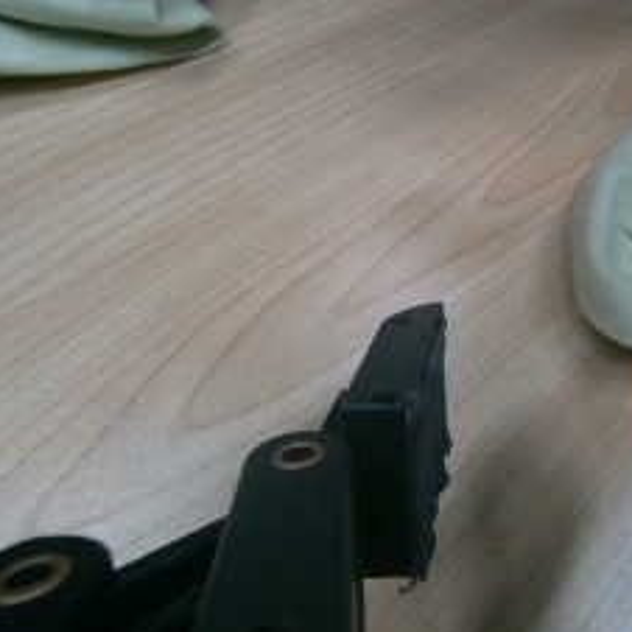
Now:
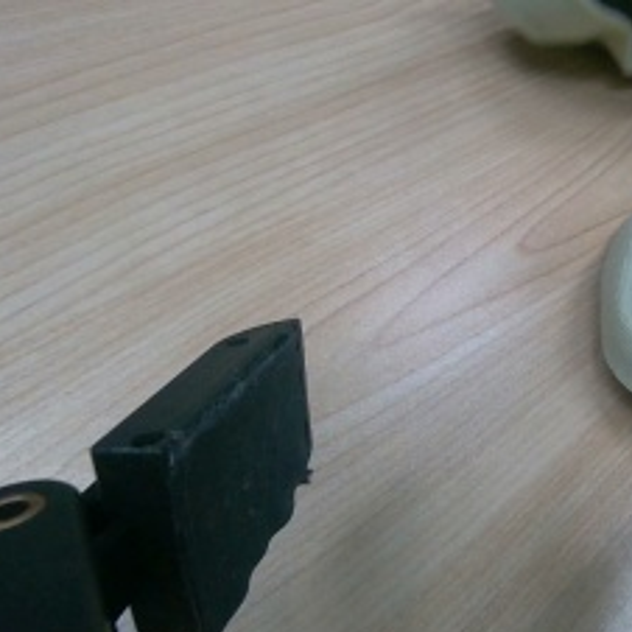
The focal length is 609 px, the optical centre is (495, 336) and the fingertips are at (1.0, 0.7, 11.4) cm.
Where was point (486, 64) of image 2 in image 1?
[437, 15]
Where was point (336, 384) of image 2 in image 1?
[302, 354]
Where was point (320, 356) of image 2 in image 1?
[283, 327]
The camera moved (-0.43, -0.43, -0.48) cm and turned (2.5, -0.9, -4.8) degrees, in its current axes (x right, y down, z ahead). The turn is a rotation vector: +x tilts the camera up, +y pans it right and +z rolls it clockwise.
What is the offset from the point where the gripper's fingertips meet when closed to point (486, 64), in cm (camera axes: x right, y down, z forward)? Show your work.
Match in image 1: (437, 15)
Lens distortion: small
With the camera's turn undone = (437, 15) rotated by (-2.5, 0.9, 4.8) degrees = (473, 45)
Shift in y = 45 - 64 = -19 px
Pixels from centre = 45 - 336 = -291 px
Depth = (focal length * move down - pixels from centre * move ahead) / shift = (609 * (-0.43) - (-291) * (-0.48)) / (-19) = (-261.87 - 139.68) / (-19) = -401.55 / (-19) = 21.1 cm
Right of the camera = (x - centre x) * depth / focal length = (486 - 495) * 21.1 / 609 = -0.3 cm
Down from the camera = (y - centre y) * depth / focal length = (64 - 336) * 21.1 / 609 = -9.4 cm
From the fingertips = (right, down, depth) - fingertips = (-0.3, -9.4, 21.1) - (1.0, 0.7, 11.4) = (-1.3, -10.1, 9.7) cm
Between the fingers? no
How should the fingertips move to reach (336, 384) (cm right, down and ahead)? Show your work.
Match in image 1: (302, 354)
Lens distortion: small
With the camera's turn undone = (302, 354) rotated by (-2.5, 0.9, 4.8) degrees = (310, 365)
Shift in x = 310 - 336 = -26 px
Pixels from centre = 310 - 495 = -185 px
Depth = (focal length * move right - pixels from centre * move ahead) / shift = (609 * (-0.43) - (-185) * (-0.48)) / (-26) = (-261.87 - 88.8) / (-26) = -350.67 / (-26) = 13.5 cm
Right of the camera = (x - centre x) * depth / focal length = (336 - 495) * 13.5 / 609 = -3.5 cm
Down from the camera = (y - centre y) * depth / focal length = (384 - 336) * 13.5 / 609 = 1.1 cm
From the fingertips = (right, down, depth) - fingertips = (-3.5, 1.1, 13.5) - (1.0, 0.7, 11.4) = (-4.5, 0.4, 2.1) cm
Between the fingers? no
